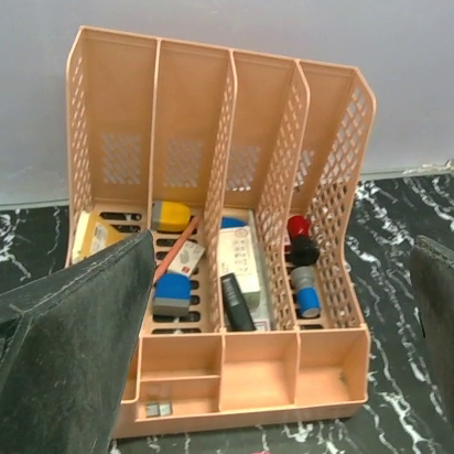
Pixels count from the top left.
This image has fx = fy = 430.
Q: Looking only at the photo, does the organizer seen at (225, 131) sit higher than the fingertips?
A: Yes.
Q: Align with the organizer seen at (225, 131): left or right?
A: I'd say left.
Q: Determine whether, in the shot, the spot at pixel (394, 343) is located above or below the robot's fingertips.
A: In the shot, the spot at pixel (394, 343) is below the robot's fingertips.
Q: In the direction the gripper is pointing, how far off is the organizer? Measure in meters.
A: That'd be 0.285 m.
